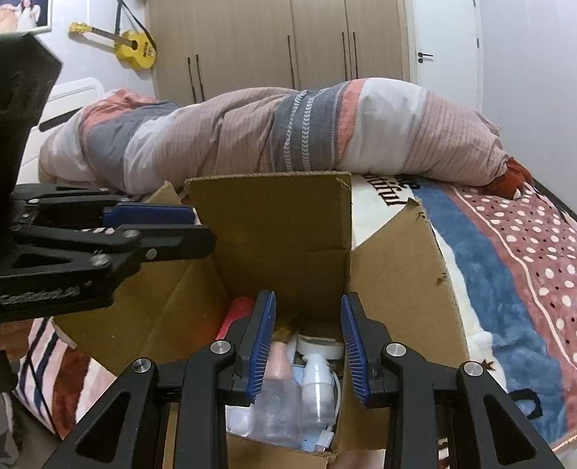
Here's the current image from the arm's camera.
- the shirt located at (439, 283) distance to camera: Not found
- wardrobe in frame: Y
- pixel of the open cardboard box: (395, 265)
- spatial distance point (439, 81) to point (208, 133): 253.6 cm
